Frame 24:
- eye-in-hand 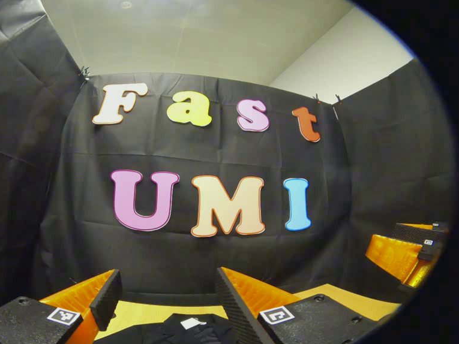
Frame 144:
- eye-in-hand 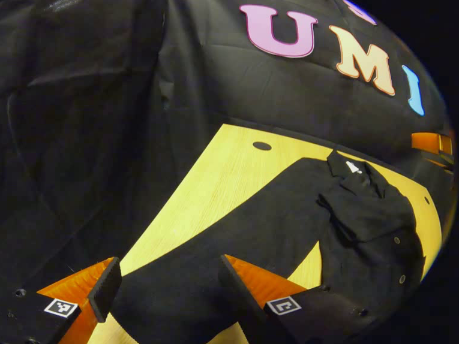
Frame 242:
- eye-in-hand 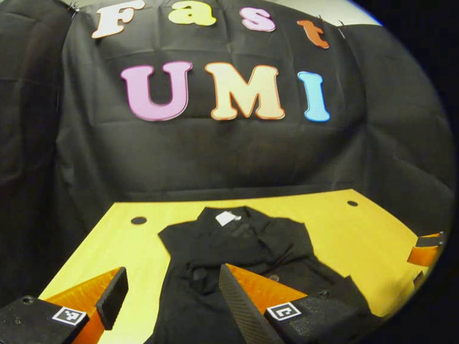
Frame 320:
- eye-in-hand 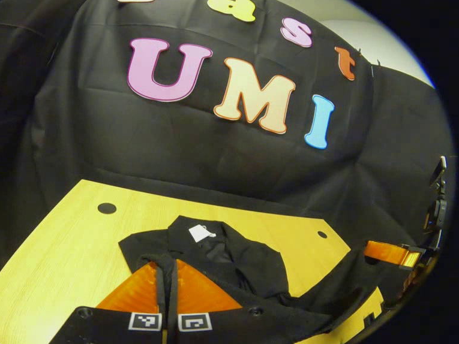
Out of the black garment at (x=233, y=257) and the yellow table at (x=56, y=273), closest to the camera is the yellow table.
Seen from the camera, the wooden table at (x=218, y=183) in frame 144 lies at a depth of 32.7 centimetres.
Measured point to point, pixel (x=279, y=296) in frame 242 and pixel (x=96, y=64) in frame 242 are 102.3 centimetres apart.
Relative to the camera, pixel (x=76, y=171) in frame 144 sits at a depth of 29.5 centimetres.
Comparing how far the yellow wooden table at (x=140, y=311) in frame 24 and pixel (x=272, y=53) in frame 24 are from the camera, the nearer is the yellow wooden table at (x=140, y=311) in frame 24.
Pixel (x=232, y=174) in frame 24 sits 84.8 centimetres from the camera.
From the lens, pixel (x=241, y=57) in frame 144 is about 63.5 centimetres away.
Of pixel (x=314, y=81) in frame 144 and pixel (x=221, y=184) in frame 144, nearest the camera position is pixel (x=221, y=184) in frame 144.
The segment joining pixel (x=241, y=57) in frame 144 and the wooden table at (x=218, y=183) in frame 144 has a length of 62.3 centimetres.
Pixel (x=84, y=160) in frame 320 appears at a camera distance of 60.3 centimetres.
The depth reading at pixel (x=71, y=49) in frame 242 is 50.7 centimetres.
